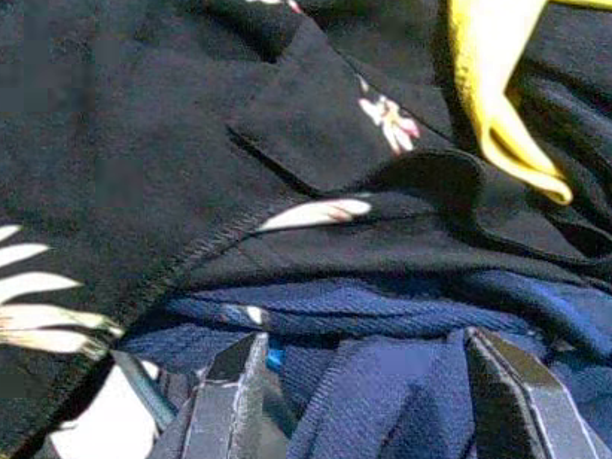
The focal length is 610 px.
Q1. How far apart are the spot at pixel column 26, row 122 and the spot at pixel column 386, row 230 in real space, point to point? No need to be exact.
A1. 10 cm

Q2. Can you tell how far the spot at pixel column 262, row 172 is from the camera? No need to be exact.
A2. 16 cm

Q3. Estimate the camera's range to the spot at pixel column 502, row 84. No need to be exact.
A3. 21 cm

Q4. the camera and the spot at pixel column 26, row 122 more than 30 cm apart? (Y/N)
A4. N

